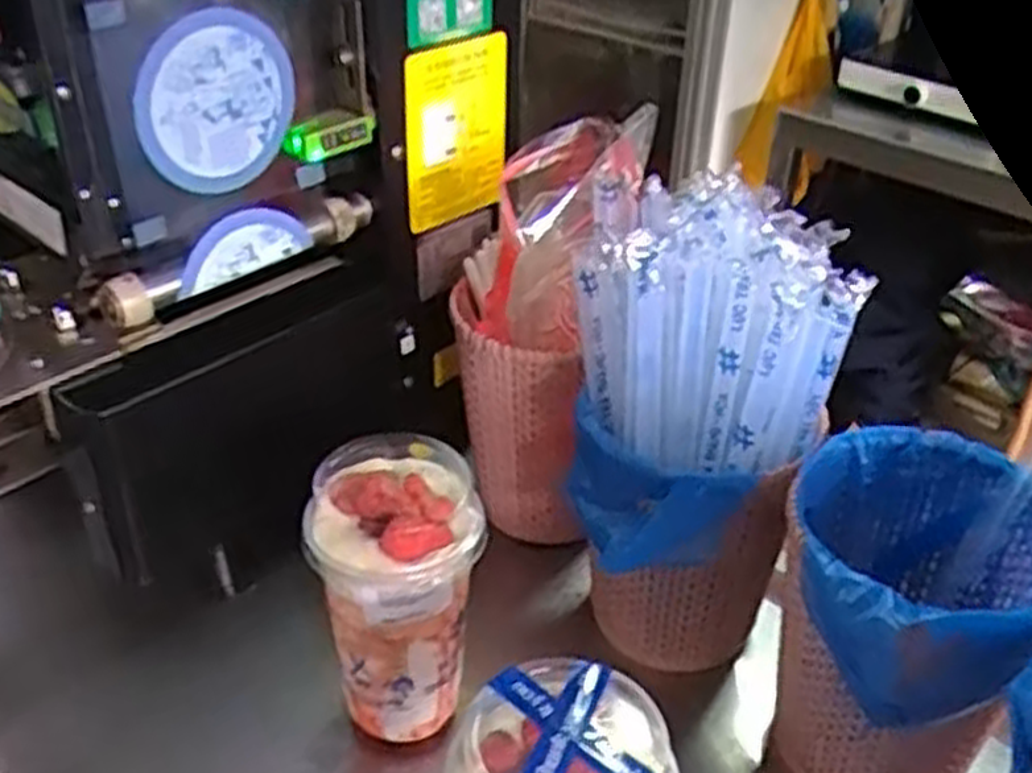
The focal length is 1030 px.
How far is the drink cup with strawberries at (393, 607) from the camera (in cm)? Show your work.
Opposite edges: (356, 438), (436, 734)
Physical size ~ 17.1 cm
Size in the image = sqrt((436 - 356)**2 + (734 - 438)**2) = 307 px
Distance = focal length * physical size / size in the image = 1030 * 17.1 / 307 = 57.4 cm
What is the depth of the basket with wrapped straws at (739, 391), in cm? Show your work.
Opposite edges: (772, 187), (616, 651)
Physical size ~ 28.6 cm
Size in the image = sqrt((772 - 616)**2 + (651 - 187)**2) = 490 px
Distance = focal length * physical size / size in the image = 1030 * 28.6 / 490 = 60.1 cm
